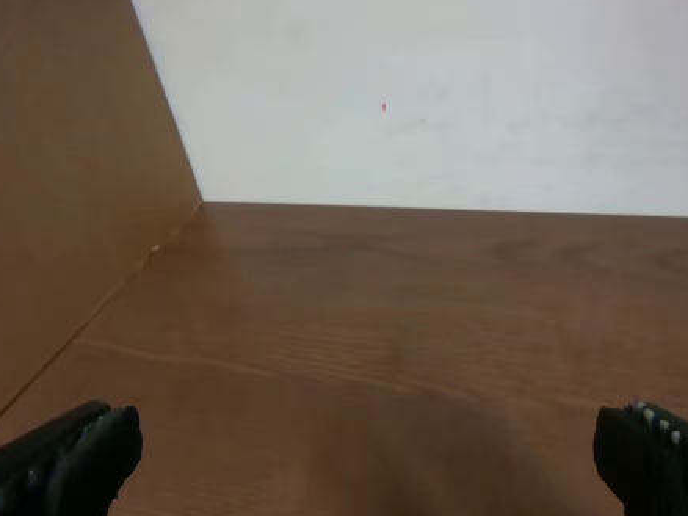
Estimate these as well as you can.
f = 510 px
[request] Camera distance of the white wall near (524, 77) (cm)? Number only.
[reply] 63.6
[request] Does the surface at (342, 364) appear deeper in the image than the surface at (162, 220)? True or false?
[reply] False.
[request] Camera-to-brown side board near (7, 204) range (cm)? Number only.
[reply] 57.1
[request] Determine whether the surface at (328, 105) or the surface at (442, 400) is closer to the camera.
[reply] surface at (442, 400)
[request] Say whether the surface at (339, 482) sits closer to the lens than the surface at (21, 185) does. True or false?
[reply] True.
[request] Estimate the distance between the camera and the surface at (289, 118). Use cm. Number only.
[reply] 76.9
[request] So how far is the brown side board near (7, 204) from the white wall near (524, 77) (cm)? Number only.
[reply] 62.7
